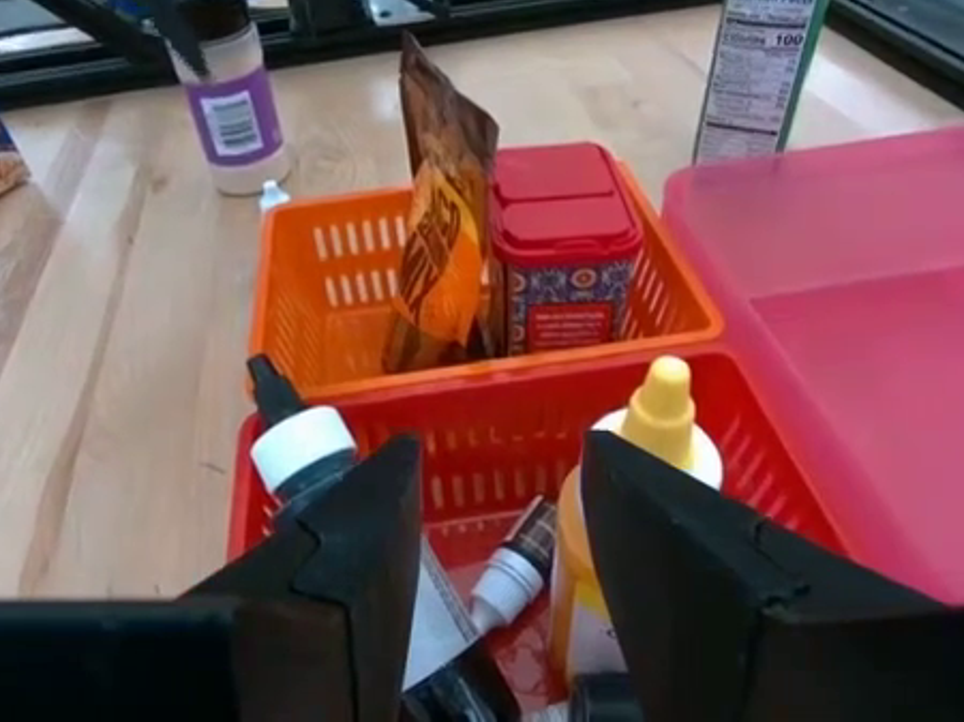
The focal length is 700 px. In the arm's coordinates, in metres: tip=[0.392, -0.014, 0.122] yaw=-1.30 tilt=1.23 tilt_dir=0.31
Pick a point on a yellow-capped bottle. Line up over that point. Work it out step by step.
Yellow-capped bottle: at (663, 408)
Going straight down, the gripper lands at: (514, 697)
Error right in the picture: about 0.029 m
Error up in the picture: about 0.013 m
Picture right, in the arm's axes = (cos(yaw), sin(yaw)) = (cos(-1.30), sin(-1.30)) = (0.267, -0.964)
Picture up, in the arm's axes = (-sin(yaw), cos(yaw)) = (0.964, 0.267)
Move = error right * picture right + error up * picture up = 0.029 * (0.267, -0.964) + 0.013 * (0.964, 0.267) = (0.020, -0.024) m
Target = tip + move = (0.392, -0.014) + (0.020, -0.024) = (0.412, -0.038) m
Length of the move = sqrt(0.020^2 + (-0.024)^2) = 0.031 m
Lined up to begin with (within 0.02 m)? 0.031 >= 0.02, so no
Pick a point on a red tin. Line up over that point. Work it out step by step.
Red tin: at (564, 241)
Going straight down, the gripper lands at: (514, 697)
Error right in the picture: about 0.027 m
Error up in the picture: about 0.112 m
Picture right, in the arm's axes = (cos(yaw), sin(yaw)) = (cos(-1.30), sin(-1.30)) = (0.267, -0.964)
Picture up, in the arm's axes = (-sin(yaw), cos(yaw)) = (0.964, 0.267)
Move = error right * picture right + error up * picture up = 0.027 * (0.267, -0.964) + 0.112 * (0.964, 0.267) = (0.115, 0.004) m
Target = tip + move = (0.392, -0.014) + (0.115, 0.004) = (0.507, -0.010) m
Length of the move = sqrt(0.115^2 + 0.004^2) = 0.115 m
Lined up to begin with (within 0.02 m)? 0.115 >= 0.02, so no
